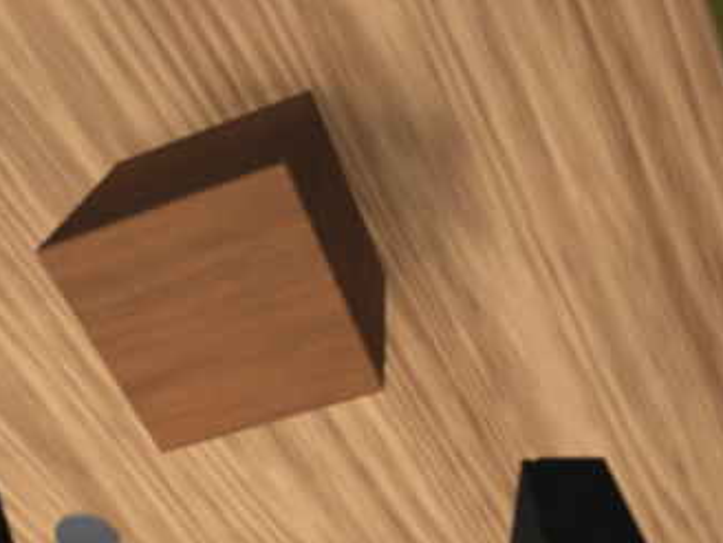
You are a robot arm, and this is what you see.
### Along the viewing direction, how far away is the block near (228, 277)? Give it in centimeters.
16.4 cm

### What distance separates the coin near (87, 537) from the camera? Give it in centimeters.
27.9 cm

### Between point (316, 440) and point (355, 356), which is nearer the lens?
Point (355, 356)

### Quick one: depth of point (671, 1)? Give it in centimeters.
19.2 cm

